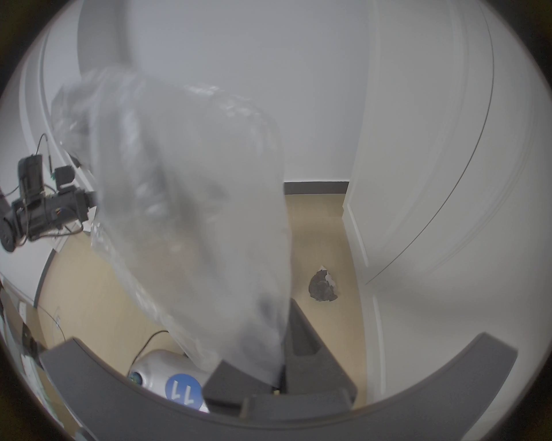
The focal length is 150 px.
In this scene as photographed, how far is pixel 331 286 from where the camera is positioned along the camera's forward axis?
18.40 inches

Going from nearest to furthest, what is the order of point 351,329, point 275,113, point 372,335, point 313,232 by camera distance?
point 372,335 < point 351,329 < point 275,113 < point 313,232

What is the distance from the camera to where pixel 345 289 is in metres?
0.525

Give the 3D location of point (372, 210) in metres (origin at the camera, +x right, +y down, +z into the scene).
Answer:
(0.298, -0.031, 0.401)

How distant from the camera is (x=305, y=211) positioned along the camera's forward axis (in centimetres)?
82.6

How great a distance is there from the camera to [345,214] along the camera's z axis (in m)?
0.681

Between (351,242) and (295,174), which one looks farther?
(295,174)

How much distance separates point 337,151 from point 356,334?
2.678ft

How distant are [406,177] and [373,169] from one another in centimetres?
14.7

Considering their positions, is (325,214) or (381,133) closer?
(381,133)

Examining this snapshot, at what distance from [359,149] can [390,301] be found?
48.6 centimetres

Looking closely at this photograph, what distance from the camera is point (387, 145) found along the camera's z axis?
11.60 inches

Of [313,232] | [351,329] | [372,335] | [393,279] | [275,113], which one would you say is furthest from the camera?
[313,232]

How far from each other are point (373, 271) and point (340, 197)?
595mm

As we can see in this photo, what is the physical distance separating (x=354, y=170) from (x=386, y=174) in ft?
0.731

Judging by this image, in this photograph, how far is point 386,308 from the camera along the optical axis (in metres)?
0.294

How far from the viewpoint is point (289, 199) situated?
899mm

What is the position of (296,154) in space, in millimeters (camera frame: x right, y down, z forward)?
(112, -343, 726)

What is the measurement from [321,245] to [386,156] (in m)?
0.466

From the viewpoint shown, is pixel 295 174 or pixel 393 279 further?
pixel 295 174

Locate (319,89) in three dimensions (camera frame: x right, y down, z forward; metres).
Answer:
(0.188, -0.548, 0.481)

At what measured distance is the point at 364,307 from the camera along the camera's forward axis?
16.91 inches

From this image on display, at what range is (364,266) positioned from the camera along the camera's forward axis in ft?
1.475
